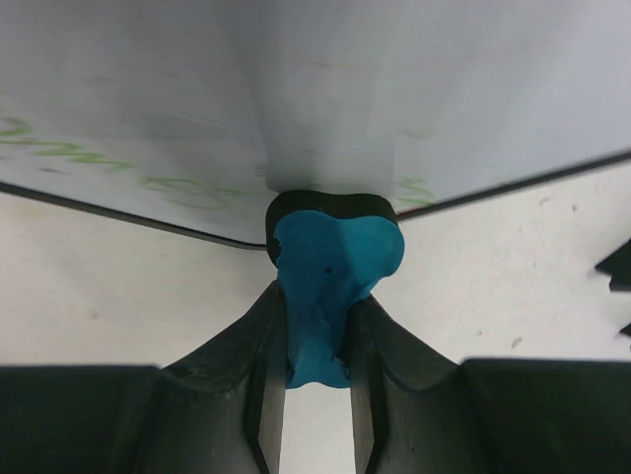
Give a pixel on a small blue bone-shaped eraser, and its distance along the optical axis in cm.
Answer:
(334,246), 11.4 cm

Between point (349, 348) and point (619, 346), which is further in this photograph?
point (619, 346)

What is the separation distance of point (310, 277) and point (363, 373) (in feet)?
0.107

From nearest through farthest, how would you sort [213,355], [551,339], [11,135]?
[213,355] → [11,135] → [551,339]

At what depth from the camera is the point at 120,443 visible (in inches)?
1.33

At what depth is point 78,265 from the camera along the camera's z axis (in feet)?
0.509

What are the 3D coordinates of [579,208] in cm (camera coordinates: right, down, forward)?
(15.2, -1.6, 24.1)

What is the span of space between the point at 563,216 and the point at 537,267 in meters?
0.040

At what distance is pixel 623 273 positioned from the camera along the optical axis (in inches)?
11.08

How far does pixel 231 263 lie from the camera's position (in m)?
0.179

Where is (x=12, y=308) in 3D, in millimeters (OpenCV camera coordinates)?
(-111, 26, 157)

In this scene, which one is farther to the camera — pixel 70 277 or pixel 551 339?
pixel 551 339

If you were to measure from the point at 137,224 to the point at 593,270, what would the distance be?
0.299 meters

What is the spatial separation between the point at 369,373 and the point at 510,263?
200 mm

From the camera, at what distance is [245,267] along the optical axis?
0.183m

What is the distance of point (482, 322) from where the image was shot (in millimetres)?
288

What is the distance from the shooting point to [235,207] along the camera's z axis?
6.37 inches

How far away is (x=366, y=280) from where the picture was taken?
4.74 inches
